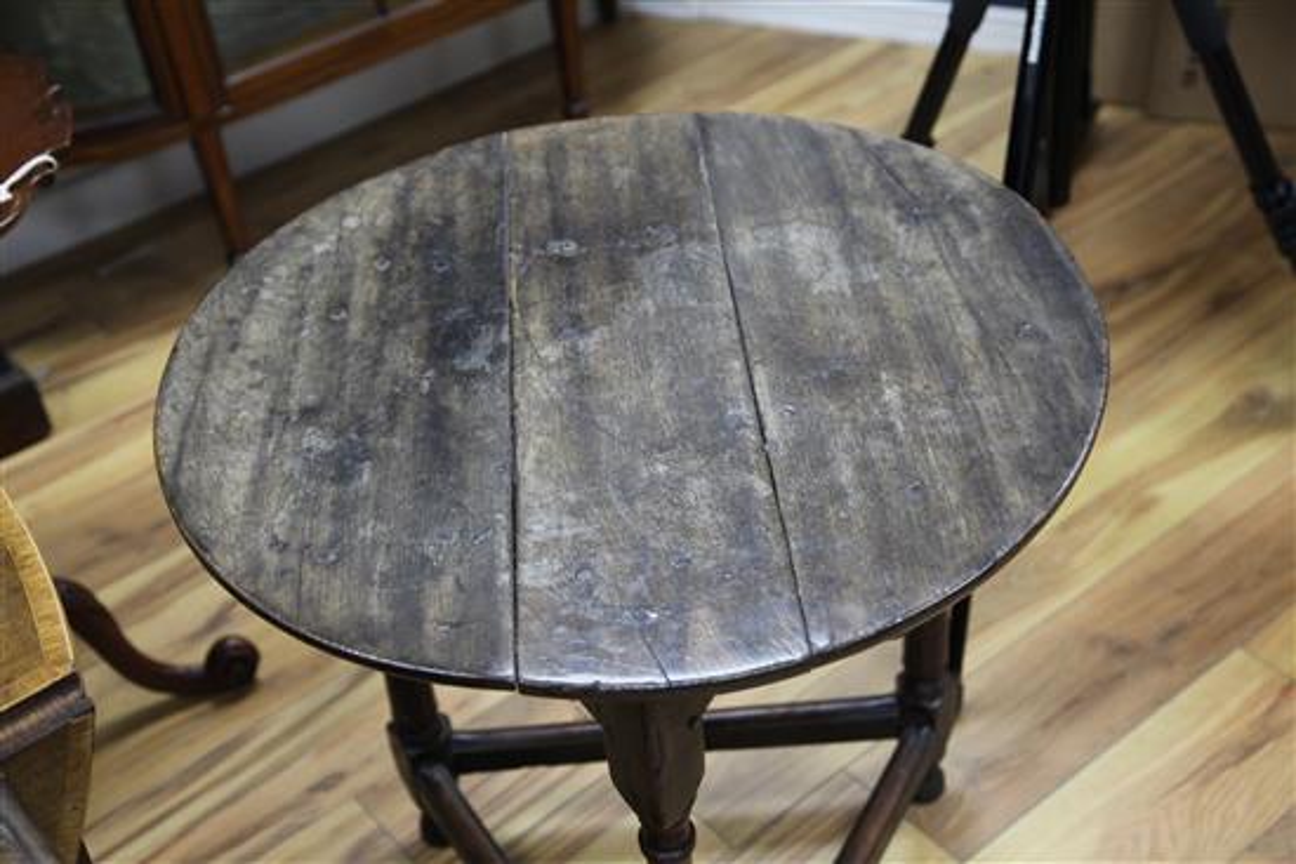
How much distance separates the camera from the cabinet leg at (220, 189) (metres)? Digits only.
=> 2.432
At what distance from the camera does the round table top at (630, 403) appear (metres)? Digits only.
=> 1.471
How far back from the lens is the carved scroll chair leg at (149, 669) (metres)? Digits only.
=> 1.932
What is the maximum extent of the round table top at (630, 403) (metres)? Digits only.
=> 0.608
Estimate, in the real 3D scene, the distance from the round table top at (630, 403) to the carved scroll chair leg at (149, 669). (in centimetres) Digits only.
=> 65.6
